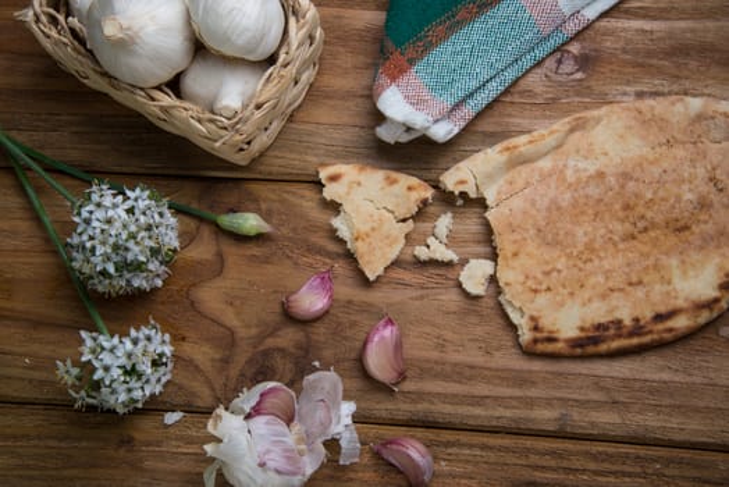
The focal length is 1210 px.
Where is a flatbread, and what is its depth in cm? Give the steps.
Position in the image: (373, 210)
Edge pixels: (356, 164), (391, 262)
Size in pixels = sqrt((391 - 356)^2 + (262 - 164)^2) = 104 px
Physical size: about 4.6 cm
Distance = focal length * physical size / size in pixels = 1210 * 4.6 / 104 = 53.5 cm
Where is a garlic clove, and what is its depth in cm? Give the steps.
Position in the image: (384, 354)
Edge pixels: (383, 319), (387, 384)
Size in pixels = sqrt((387 - 383)^2 + (384 - 319)^2) = 65 px
Physical size: about 2.8 cm
Distance = focal length * physical size / size in pixels = 1210 * 2.8 / 65 = 52.1 cm
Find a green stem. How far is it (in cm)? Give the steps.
Position in the image: (95, 178)
Edge pixels: (0, 137), (214, 220)
Size in pixels = sqrt((214 - 0)^2 + (220 - 137)^2) = 230 px
Physical size: about 10.3 cm
Distance = focal length * physical size / size in pixels = 1210 * 10.3 / 230 = 54.2 cm
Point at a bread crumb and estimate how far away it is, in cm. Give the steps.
Position in the image: (434, 252)
Edge pixels: (415, 248), (457, 256)
Size in pixels = sqrt((457 - 415)^2 + (256 - 248)^2) = 43 px
Physical size: about 1.9 cm
Distance = focal length * physical size / size in pixels = 1210 * 1.9 / 43 = 53.5 cm
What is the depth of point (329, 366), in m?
0.533
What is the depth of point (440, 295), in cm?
53.4
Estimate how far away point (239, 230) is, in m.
0.535
